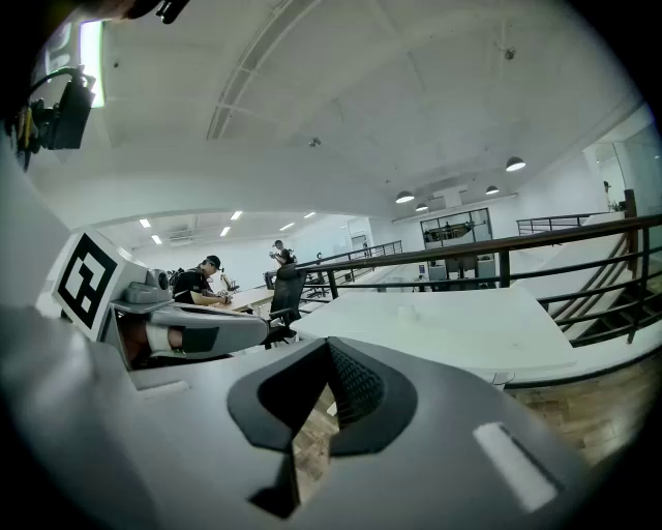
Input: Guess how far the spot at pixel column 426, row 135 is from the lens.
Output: 2.73 m
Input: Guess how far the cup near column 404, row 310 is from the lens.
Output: 0.63 m
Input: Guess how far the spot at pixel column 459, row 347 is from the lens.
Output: 0.38 m
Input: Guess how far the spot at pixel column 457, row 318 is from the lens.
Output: 0.53 m
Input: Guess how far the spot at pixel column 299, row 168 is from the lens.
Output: 2.96 m
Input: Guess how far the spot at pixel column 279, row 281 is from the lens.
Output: 1.90 m
